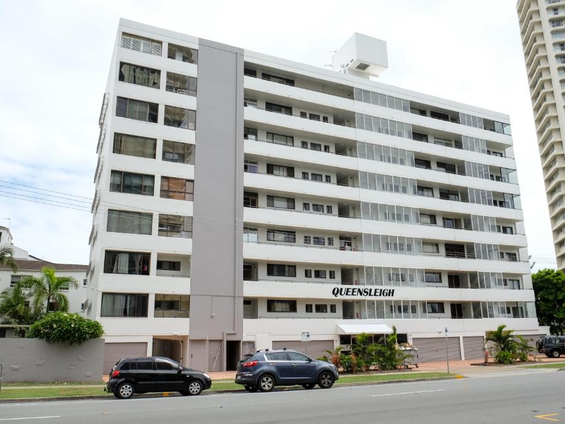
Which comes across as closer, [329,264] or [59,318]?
[59,318]

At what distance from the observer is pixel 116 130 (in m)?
36.8

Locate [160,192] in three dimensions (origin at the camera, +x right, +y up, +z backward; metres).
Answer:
(-8.98, 1.42, -37.15)

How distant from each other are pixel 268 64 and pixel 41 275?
40225mm

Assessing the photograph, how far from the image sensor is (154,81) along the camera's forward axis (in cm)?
3930

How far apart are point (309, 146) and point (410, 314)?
1750cm

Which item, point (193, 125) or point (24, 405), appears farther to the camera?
point (193, 125)

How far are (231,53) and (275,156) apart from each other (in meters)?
9.51

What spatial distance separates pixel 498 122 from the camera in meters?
55.3

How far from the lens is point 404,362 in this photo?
33.9 metres

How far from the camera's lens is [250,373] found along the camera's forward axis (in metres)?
20.5

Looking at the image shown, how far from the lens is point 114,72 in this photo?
38.5m

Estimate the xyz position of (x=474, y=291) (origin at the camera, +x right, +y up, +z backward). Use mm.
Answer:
(18329, -7564, -47360)

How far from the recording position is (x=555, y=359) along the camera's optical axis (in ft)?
127

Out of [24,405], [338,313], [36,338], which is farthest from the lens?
[338,313]

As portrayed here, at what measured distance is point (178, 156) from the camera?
3865 centimetres

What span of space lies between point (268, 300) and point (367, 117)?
1990 centimetres

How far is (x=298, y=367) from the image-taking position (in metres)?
21.0

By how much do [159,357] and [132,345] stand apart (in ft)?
49.0

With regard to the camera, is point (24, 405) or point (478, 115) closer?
point (24, 405)

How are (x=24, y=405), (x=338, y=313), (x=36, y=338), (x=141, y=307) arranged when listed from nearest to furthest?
(x=24, y=405) < (x=36, y=338) < (x=141, y=307) < (x=338, y=313)

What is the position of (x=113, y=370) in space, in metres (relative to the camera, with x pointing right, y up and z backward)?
(-6.46, -6.08, -19.39)

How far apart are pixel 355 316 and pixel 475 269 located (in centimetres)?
1399
